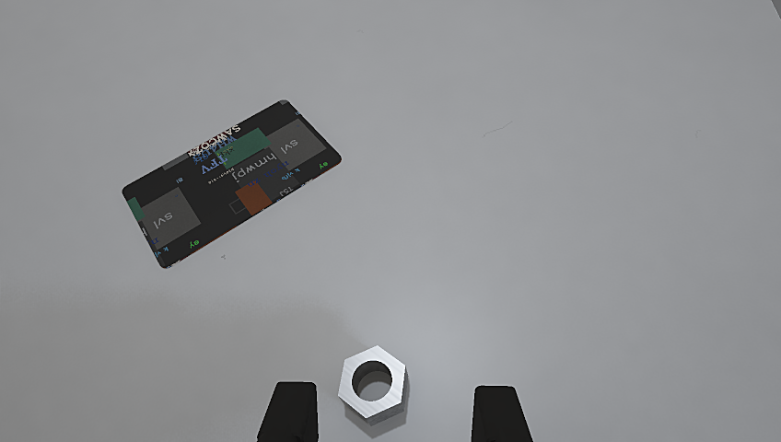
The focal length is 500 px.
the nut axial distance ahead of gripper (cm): 3.1
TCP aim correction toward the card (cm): left by 7.5, then up by 3.3
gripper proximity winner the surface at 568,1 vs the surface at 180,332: surface at 180,332
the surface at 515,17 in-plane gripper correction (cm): right by 6.1, then up by 10.4
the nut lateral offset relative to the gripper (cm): left by 1.1
